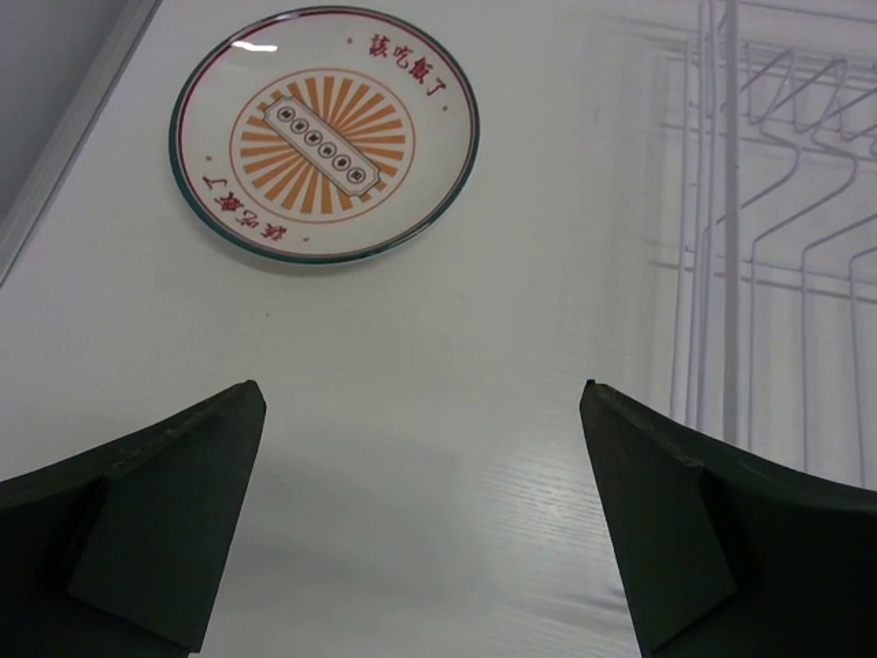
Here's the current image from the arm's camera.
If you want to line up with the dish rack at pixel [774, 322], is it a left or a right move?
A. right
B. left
A. right
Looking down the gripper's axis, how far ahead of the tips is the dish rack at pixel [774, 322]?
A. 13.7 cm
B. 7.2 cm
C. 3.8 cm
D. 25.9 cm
A. 13.7 cm
